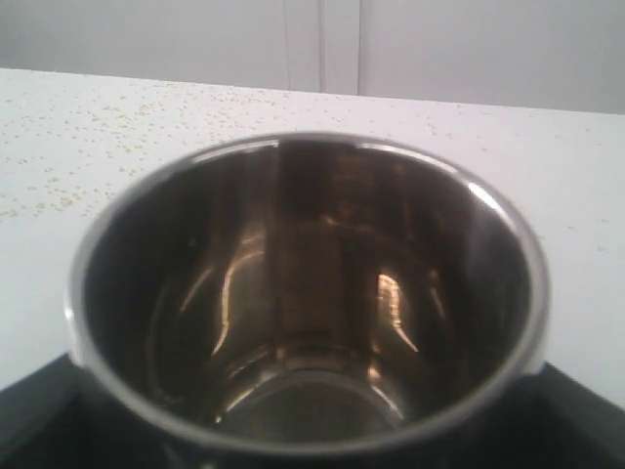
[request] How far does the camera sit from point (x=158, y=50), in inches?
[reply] 35 in
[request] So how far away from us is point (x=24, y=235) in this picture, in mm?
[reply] 219 mm
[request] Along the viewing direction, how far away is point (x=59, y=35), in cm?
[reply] 92 cm
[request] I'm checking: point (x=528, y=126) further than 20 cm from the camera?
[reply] yes
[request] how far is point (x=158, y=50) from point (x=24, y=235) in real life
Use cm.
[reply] 74 cm
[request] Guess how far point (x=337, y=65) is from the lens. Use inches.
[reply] 31 in
